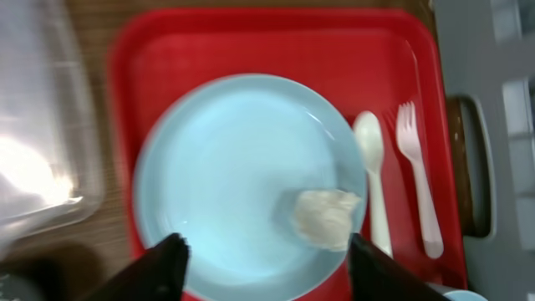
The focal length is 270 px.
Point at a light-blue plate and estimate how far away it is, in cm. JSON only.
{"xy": [252, 143], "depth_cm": 23.3}
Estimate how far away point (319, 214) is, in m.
0.222
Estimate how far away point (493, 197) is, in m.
0.258
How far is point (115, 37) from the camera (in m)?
0.212
